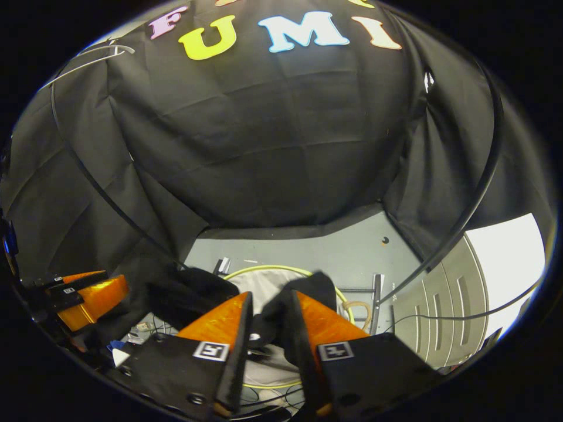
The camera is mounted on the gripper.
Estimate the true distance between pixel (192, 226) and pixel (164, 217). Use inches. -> 8.4 inches
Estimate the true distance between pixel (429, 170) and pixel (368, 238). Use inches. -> 22.3 inches
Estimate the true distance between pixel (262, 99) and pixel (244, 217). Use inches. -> 27.9 inches
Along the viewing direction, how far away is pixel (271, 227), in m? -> 1.176 meters
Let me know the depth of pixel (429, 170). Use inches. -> 26.7 inches
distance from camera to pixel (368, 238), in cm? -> 101.4 centimeters
